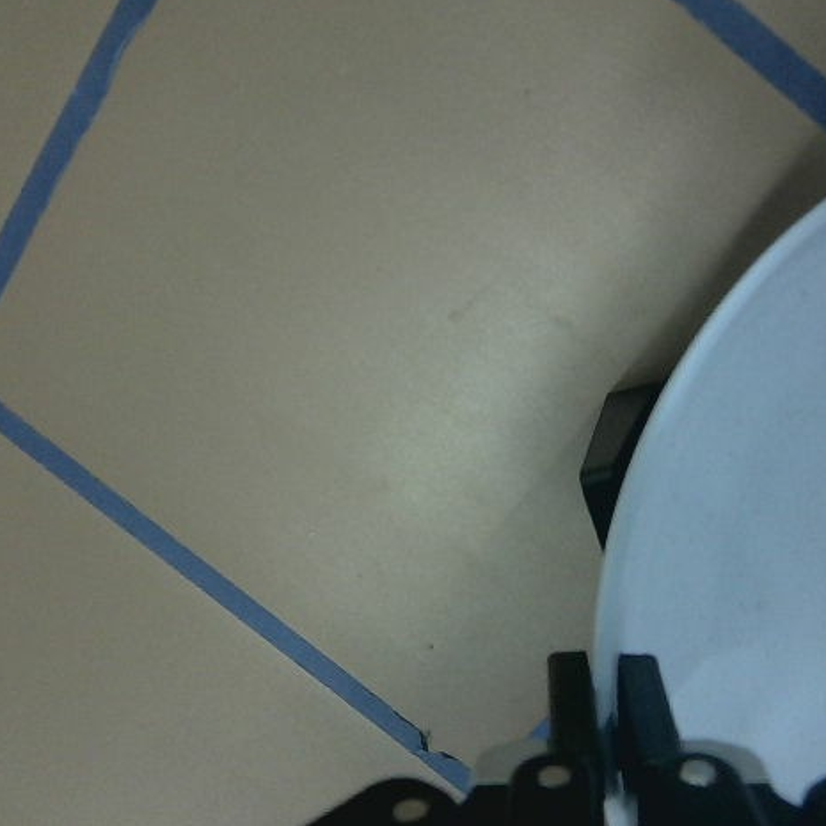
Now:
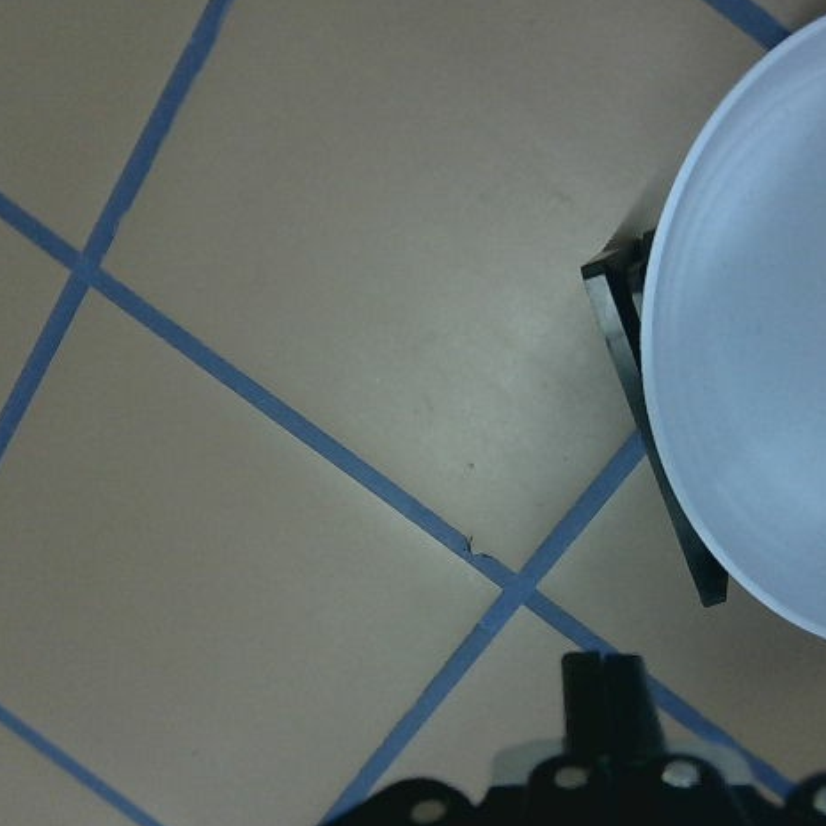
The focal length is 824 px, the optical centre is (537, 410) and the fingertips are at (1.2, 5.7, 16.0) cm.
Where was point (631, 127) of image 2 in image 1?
[653, 237]
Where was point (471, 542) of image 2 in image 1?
[428, 738]
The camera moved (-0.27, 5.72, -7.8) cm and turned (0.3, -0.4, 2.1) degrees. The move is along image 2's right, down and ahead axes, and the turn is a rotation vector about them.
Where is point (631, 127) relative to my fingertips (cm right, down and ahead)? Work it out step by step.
In image 1: (653, 237)
Lens distortion: small
Without the rotation = (653, 237) rotated by (-0.3, 0.4, -2.1) degrees = (652, 237)
Disparity in y = 237 − 127 = 110 px
Pixels from centre = 237 − 410 = -173 px
Depth = (focal length × move down − pixels from centre × move ahead) / disparity = (824 × 5.72 − (-173) × (-7.8)) / 110 = (4713.28 − 1349.4) / 110 = 3363.88 / 110 = 30.6 cm
Right of the camera = (x − centre x) × depth / focal length = (631 − 537) × 30.6 / 824 = 3.5 cm
Down from the camera = (y − centre y) × depth / focal length = (127 − 410) × 30.6 / 824 = -10.5 cm
From the fingertips = (right, down, depth) − fingertips = (3.5, -10.5, 30.6) − (1.2, 5.7, 16.0) = (2.3, -16.2, 14.6) cm
Between the fingers? no
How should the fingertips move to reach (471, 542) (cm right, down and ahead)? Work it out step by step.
In image 1: (428, 738)
Lens distortion: small
Without the rotation = (428, 738) rotated by (-0.3, 0.4, -2.1) degrees = (446, 746)
Disparity in y = 746 − 542 = 204 px
Pixels from centre = 746 − 410 = 336 px
Depth = (focal length × move down − pixels from centre × move ahead) / disparity = (824 × 5.72 − 336 × (-7.8)) / 204 = (4713.28 − (-2620.8)) / 204 = 7334.08 / 204 = 36.0 cm
Right of the camera = (x − centre x) × depth / focal length = (471 − 537) × 36.0 / 824 = -2.9 cm
Down from the camera = (y − centre y) × depth / focal length = (542 − 410) × 36.0 / 824 = 5.8 cm
From the fingertips = (right, down, depth) − fingertips = (-2.9, 5.8, 36.0) − (1.2, 5.7, 16.0) = (-4.1, 0.1, 20.0) cm
Between the fingers? no
